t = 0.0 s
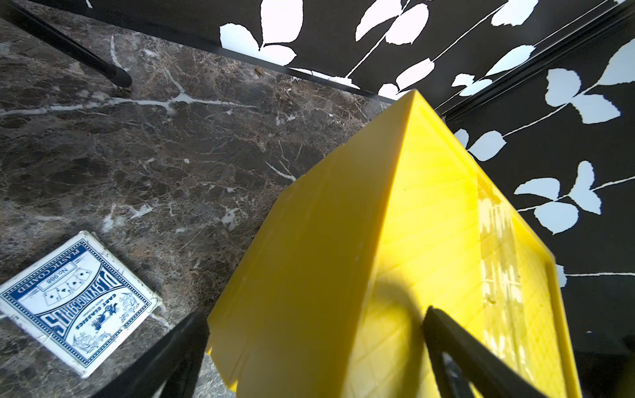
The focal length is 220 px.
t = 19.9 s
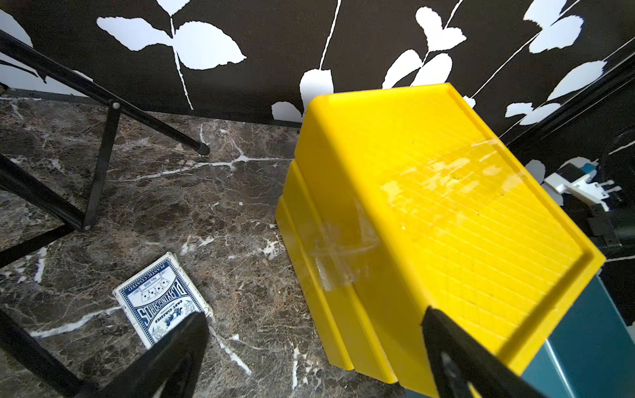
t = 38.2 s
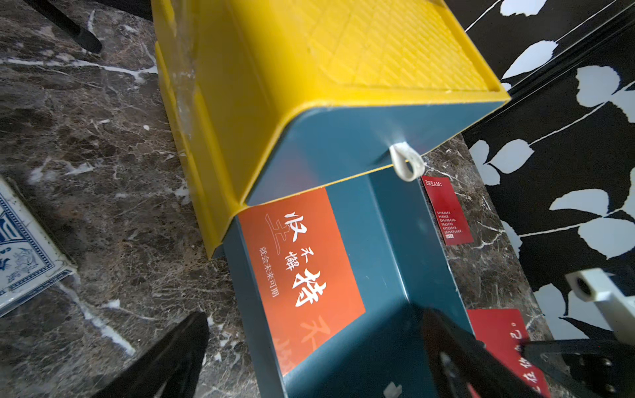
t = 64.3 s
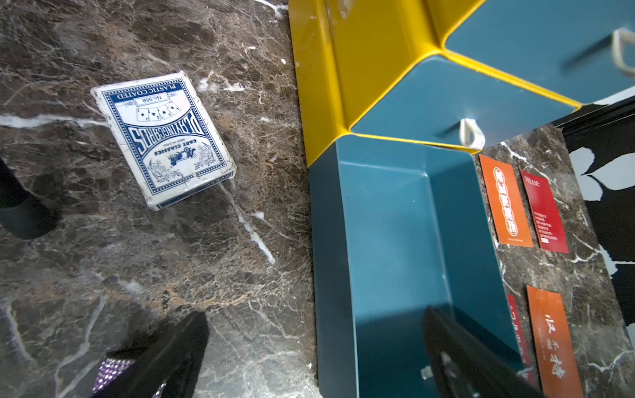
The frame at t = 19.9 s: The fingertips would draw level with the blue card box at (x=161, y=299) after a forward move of 11.6 cm.
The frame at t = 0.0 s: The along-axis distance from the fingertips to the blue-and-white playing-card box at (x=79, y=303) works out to 6.3 cm.
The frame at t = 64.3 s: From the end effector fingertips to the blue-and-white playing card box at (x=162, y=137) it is 16.2 cm.
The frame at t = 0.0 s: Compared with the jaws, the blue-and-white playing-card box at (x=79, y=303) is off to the left.
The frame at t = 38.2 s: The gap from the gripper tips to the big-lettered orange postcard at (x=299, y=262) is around 9.9 cm.
